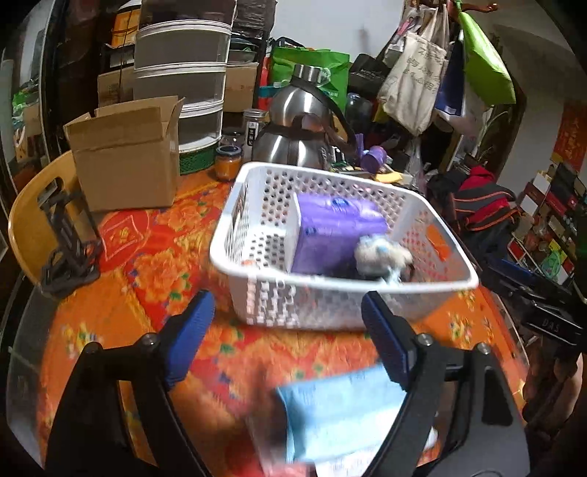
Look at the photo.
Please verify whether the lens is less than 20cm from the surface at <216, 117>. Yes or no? no
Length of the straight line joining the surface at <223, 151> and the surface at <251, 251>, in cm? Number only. 25.6
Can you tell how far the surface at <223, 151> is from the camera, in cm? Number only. 46.2
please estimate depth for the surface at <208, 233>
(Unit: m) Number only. 0.368
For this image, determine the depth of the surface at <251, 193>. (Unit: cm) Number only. 32.8
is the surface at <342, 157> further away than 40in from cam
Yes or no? no
